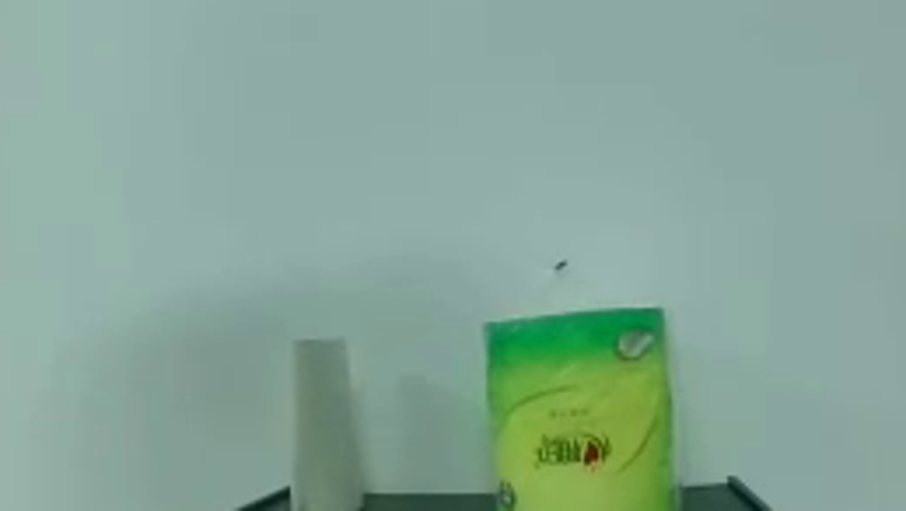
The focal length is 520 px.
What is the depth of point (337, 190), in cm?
36.2
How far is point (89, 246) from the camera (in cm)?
42.1
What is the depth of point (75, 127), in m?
0.450
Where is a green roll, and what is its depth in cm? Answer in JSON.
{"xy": [582, 383], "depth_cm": 22.0}
